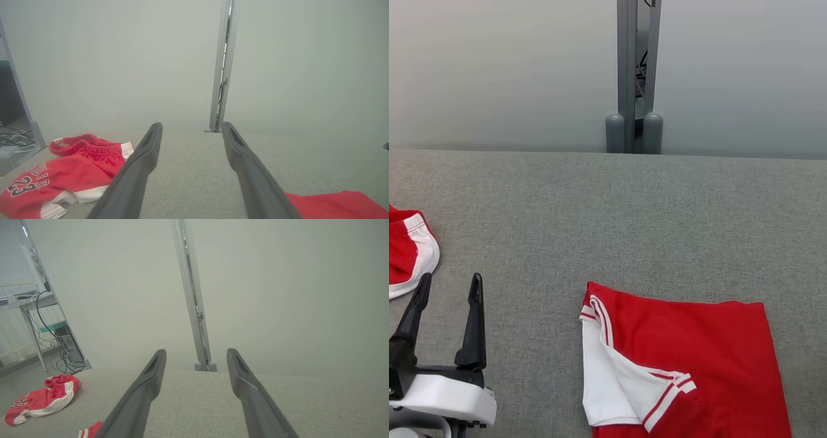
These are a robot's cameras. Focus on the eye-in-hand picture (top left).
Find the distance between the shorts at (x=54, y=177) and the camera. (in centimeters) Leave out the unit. 22.8
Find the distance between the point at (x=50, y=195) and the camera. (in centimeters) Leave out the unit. 20.5
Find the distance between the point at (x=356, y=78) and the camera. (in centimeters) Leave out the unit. 65.5
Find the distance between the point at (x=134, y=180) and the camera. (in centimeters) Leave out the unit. 6.1
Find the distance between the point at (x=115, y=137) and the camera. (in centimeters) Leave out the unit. 42.6
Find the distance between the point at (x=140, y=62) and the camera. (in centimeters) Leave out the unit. 63.9
